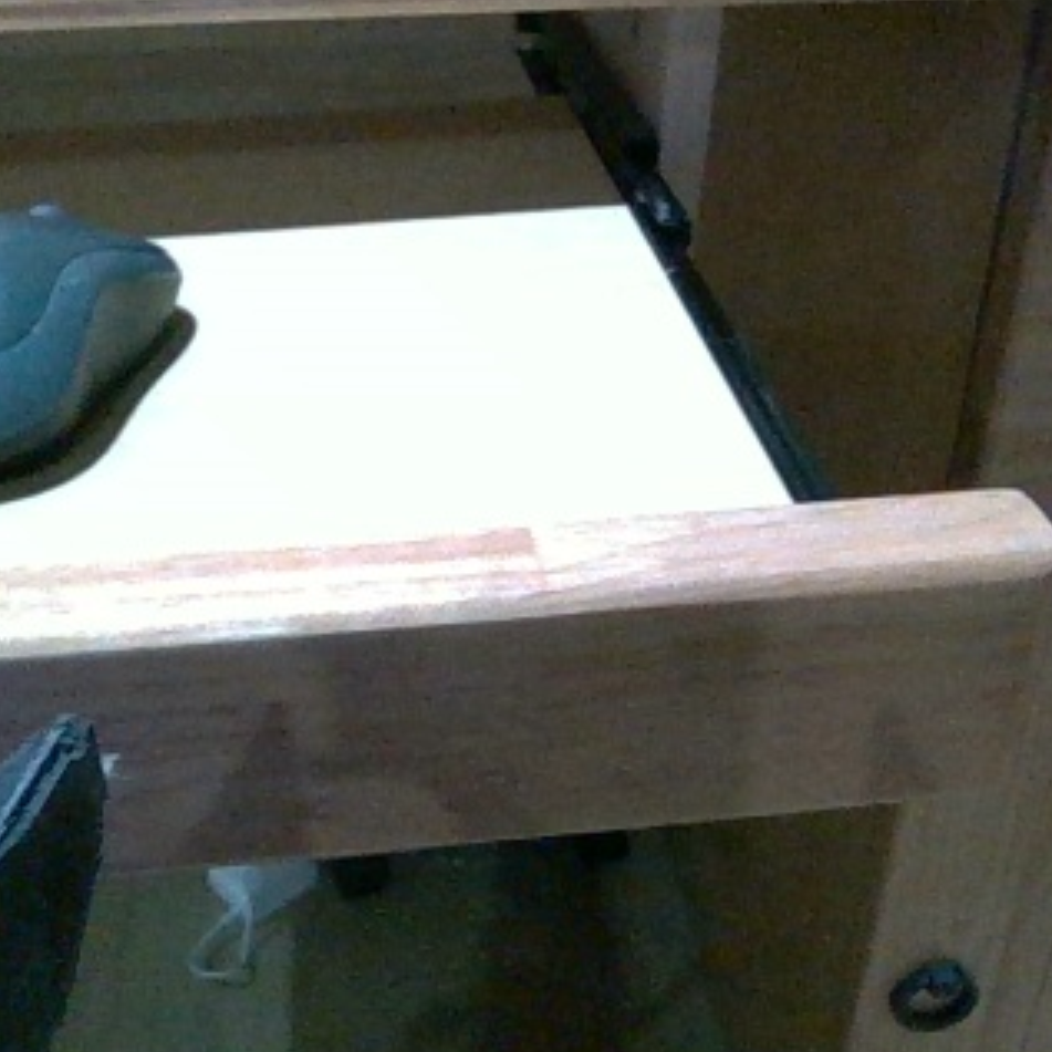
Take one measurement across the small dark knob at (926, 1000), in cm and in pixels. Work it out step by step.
Actual span ~ 3.7 cm
Edges: (898, 1015), (969, 979)
Span in the image = sqrt((969 - 898)**2 + (1015 - 979)**2) = 80 px
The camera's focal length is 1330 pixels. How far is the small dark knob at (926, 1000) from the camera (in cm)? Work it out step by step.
Depth = focal length * actual span / span in the image = 1330 * 3.7 / 80 = 61.5 cm
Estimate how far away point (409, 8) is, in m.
0.35
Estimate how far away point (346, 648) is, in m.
0.19
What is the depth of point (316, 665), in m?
0.19
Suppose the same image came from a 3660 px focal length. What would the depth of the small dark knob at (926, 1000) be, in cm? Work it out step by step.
Depth = focal length * actual span / span in the image = 3660 * 3.7 / 80 = 169.3 cm
